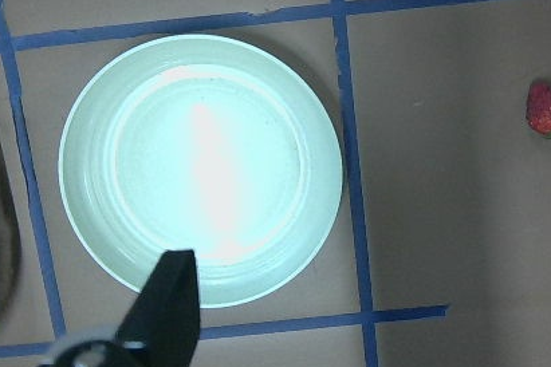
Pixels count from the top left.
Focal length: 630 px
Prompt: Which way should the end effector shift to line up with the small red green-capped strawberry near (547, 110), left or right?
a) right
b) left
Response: a

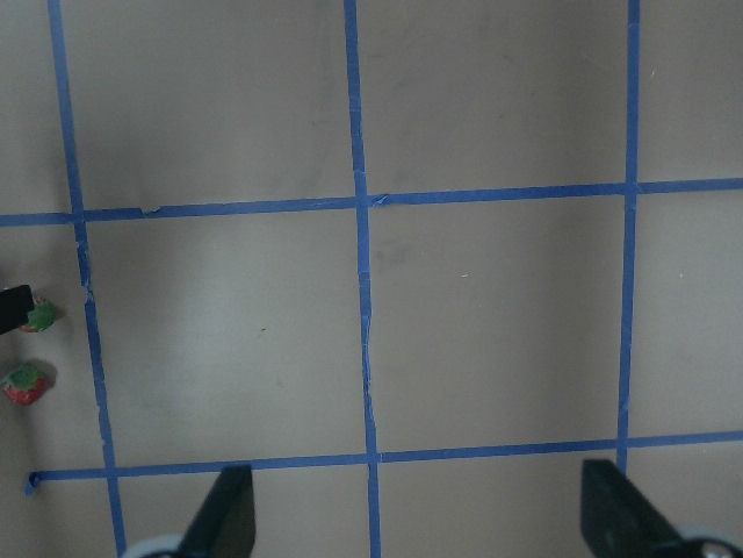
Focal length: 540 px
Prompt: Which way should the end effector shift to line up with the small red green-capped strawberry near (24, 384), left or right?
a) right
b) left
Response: b

